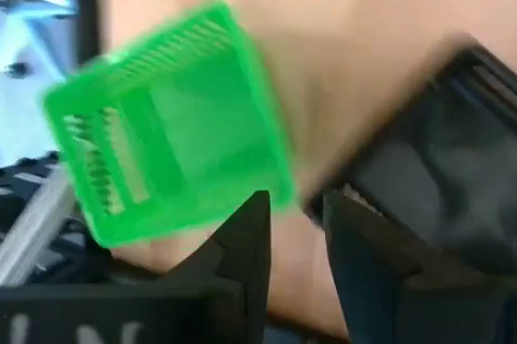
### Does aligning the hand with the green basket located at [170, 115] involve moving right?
no

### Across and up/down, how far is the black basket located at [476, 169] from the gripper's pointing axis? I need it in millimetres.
The gripper should go 107 millimetres right and 26 millimetres down.

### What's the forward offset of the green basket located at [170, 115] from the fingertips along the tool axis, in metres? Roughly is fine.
0.16 metres ahead.

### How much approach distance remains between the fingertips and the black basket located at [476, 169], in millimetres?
About 87 millimetres along the axis.

